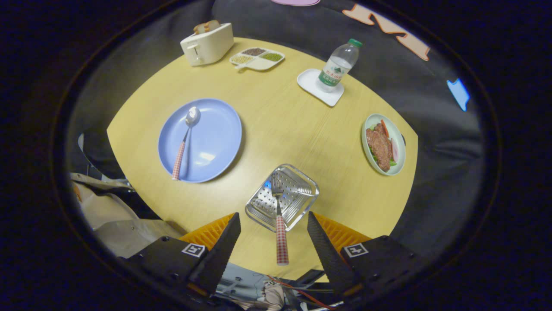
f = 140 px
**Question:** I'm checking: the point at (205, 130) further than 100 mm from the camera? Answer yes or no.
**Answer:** Yes

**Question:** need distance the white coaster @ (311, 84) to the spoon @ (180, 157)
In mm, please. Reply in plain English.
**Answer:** Measured point to point, the white coaster @ (311, 84) and the spoon @ (180, 157) are 399 mm apart.

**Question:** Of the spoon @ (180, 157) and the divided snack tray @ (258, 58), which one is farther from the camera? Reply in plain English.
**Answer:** Comparing how far the divided snack tray @ (258, 58) and the spoon @ (180, 157) are from the camera, the farther is the divided snack tray.

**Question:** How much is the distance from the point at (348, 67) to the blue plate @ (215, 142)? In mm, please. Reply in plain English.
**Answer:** The direct distance between the point at (348, 67) and the blue plate @ (215, 142) works out to 367 mm.

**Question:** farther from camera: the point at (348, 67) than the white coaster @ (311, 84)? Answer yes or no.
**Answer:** No

